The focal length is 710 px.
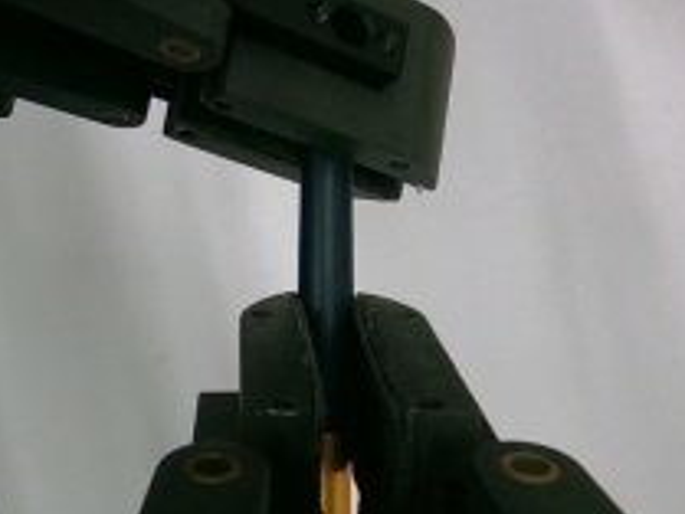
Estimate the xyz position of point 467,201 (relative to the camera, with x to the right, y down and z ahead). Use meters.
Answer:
(0.042, -0.019, 0.256)

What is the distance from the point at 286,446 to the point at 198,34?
5.2 cm

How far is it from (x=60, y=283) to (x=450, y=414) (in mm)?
205

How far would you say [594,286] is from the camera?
0.842 ft

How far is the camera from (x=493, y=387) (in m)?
0.250

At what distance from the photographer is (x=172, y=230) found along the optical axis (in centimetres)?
24.7

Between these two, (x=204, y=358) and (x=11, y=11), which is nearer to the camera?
(x=11, y=11)

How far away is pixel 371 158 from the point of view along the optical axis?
104 millimetres

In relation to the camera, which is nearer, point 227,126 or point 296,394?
point 296,394

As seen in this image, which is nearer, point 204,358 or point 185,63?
point 185,63

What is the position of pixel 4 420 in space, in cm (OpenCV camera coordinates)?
(-12.0, 5.8, 23.6)

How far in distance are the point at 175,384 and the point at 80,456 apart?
0.042 metres

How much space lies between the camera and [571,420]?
0.824 feet

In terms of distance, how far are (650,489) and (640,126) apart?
126 mm

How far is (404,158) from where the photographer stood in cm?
10.4

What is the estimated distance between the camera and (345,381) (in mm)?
92

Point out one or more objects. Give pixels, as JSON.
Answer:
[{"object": "thin dark blue rod", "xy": [326, 227]}]

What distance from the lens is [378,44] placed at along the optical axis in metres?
0.100
